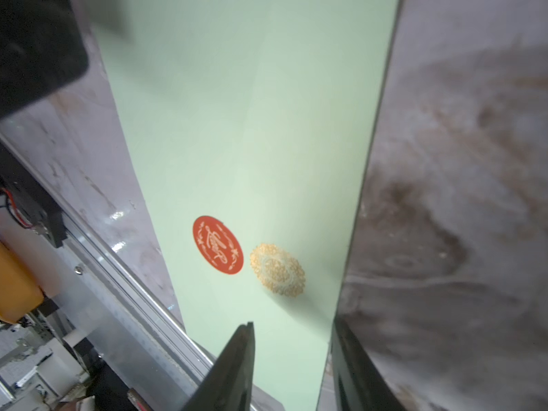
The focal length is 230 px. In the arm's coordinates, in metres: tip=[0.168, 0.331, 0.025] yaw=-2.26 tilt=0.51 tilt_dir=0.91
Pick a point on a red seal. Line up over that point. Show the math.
Red seal: at (219, 246)
Spot straight below the gripper: (304, 318)
Error right in the picture ~ -0.045 m
Error up in the picture ~ 0.022 m
Picture right, in the arm's axes = (cos(yaw), sin(yaw)) = (cos(-2.26), sin(-2.26)) = (-0.636, -0.772)
Picture up, in the arm's axes = (-sin(yaw), cos(yaw)) = (0.772, -0.636)
Move = error right * picture right + error up * picture up = -0.045 * (-0.636, -0.772) + 0.022 * (0.772, -0.636) = (0.046, 0.021) m
New position = tip + move = (0.168, 0.331) + (0.046, 0.021) = (0.214, 0.352) m
Length of the move = sqrt(0.046**2 + 0.021**2) = 0.051 m
Lined up to begin with (within 0.02 m)? 0.051 >= 0.02, so no
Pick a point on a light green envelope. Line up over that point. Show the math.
Light green envelope: at (246, 86)
Spot straight below the gripper: (304, 318)
Error right in the picture ~ -0.019 m
Error up in the picture ~ 0.086 m
Picture right, in the arm's axes = (cos(yaw), sin(yaw)) = (cos(-2.26), sin(-2.26)) = (-0.636, -0.772)
Picture up, in the arm's axes = (-sin(yaw), cos(yaw)) = (0.772, -0.636)
Move = error right * picture right + error up * picture up = -0.019 * (-0.636, -0.772) + 0.086 * (0.772, -0.636) = (0.078, -0.040) m
New position = tip + move = (0.168, 0.331) + (0.078, -0.040) = (0.246, 0.291) m
Length of the move = sqrt(0.078**2 + (-0.040)**2) = 0.088 m
Lined up to begin with (within 0.02 m)? 0.088 >= 0.02, so no
